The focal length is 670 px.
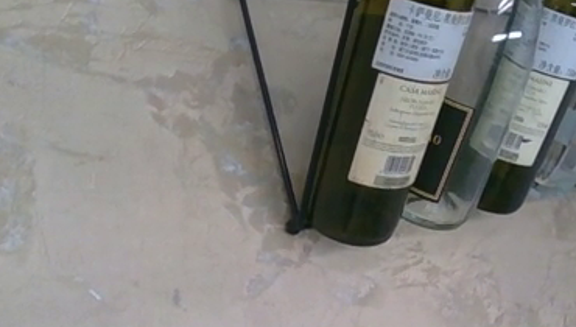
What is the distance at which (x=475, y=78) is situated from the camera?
0.475 m

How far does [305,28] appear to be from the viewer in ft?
1.908

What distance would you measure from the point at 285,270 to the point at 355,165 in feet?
0.332

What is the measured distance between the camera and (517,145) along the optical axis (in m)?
0.549

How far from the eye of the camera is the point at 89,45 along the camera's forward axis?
469mm

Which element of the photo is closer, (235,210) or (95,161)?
(95,161)

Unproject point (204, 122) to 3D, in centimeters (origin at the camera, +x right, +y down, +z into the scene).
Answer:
(-5.9, -2.8, 50.0)

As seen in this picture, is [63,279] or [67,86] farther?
[67,86]

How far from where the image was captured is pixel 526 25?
48.2 centimetres

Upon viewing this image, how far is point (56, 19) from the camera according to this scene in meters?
0.463

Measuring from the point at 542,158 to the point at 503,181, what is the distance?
0.041m

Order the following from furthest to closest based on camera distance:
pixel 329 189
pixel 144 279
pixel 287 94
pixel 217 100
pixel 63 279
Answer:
1. pixel 287 94
2. pixel 217 100
3. pixel 329 189
4. pixel 144 279
5. pixel 63 279

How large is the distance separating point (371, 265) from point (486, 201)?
0.396 ft

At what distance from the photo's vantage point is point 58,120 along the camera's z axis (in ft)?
1.450

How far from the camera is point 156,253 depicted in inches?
17.64

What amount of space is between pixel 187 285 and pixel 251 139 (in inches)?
4.94

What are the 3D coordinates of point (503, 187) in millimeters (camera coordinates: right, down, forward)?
(186, 20, 567)

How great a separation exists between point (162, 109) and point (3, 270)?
15.3cm

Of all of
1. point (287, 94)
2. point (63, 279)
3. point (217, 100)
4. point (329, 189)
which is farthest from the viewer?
point (287, 94)

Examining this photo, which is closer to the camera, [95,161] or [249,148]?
[95,161]

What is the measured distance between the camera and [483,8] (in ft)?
1.521

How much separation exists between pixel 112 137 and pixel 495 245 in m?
0.379

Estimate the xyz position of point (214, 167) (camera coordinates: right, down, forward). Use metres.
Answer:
(-0.052, 0.004, 0.493)
